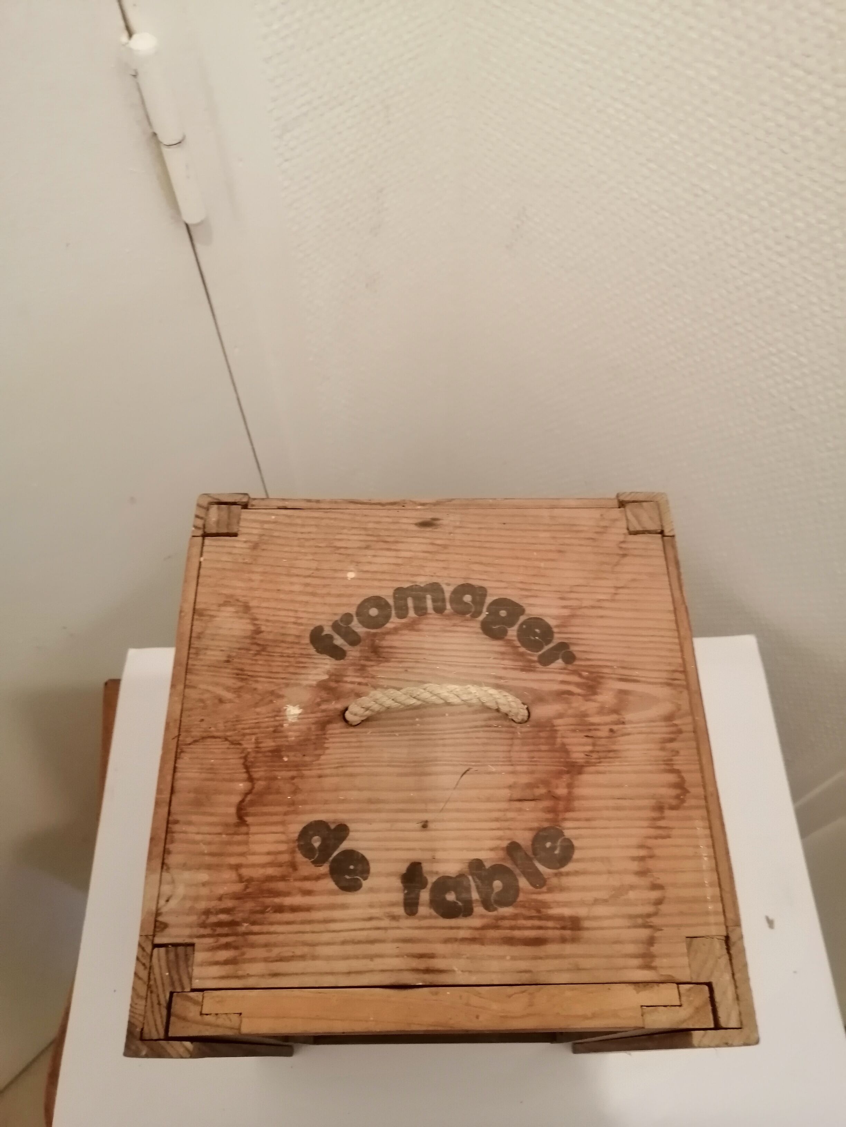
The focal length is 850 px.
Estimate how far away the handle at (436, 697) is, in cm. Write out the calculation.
Endpoints: (345, 709), (527, 705)
Actual span ≈ 9.1 cm
Span in pixels = √((527 − 345)² + (709 − 705)²) = 182 px
Depth = focal length × actual span ÷ span in pixels = 850 × 9.1 ÷ 182 = 42.5 cm
